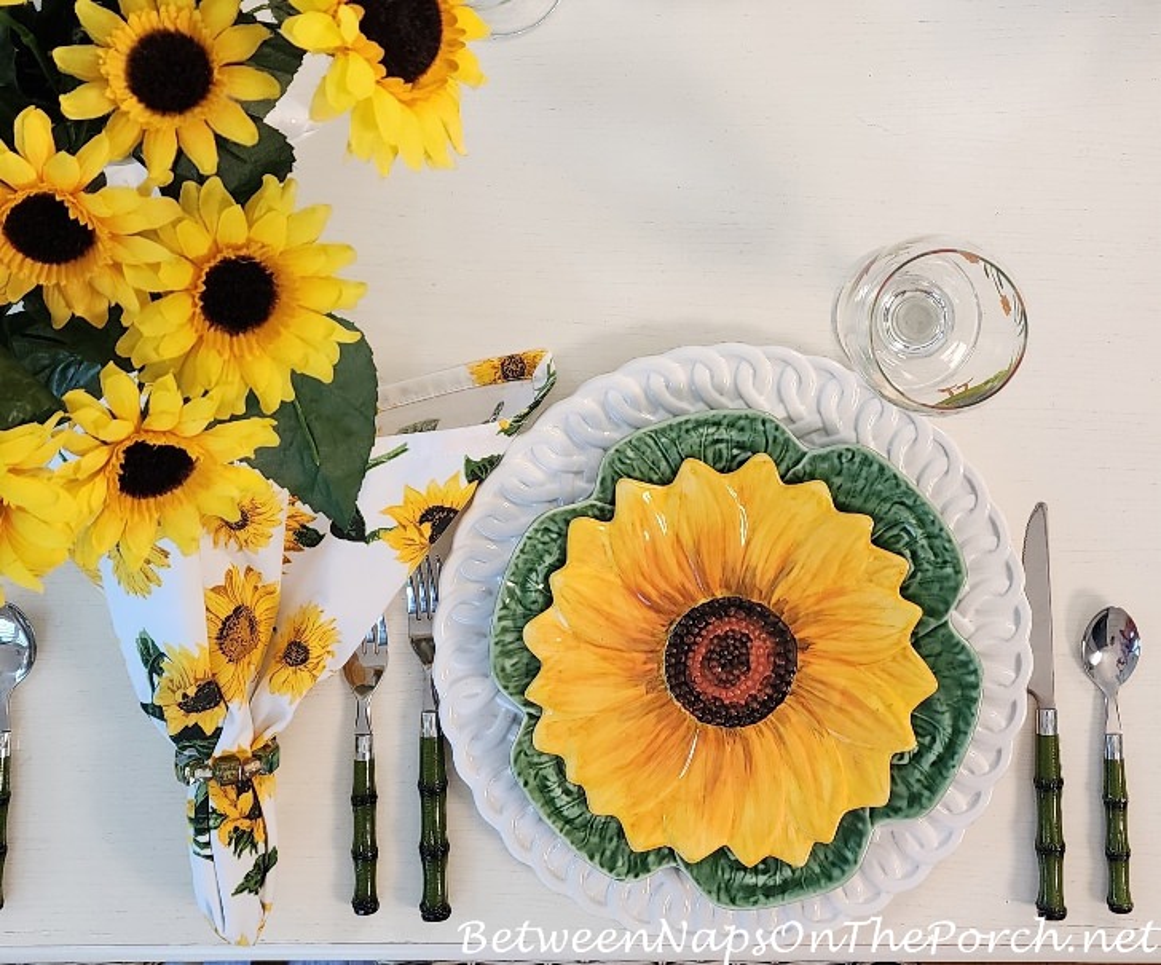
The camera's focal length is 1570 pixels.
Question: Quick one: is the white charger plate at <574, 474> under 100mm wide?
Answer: nope

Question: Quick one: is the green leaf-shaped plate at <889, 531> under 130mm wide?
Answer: nope

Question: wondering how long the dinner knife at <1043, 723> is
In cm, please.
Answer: approximately 24cm

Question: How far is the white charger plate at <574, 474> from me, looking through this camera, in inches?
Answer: approximately 34in

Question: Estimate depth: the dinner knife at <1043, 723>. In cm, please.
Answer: approximately 89cm

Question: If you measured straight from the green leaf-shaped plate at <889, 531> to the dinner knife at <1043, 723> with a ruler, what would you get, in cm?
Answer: approximately 15cm

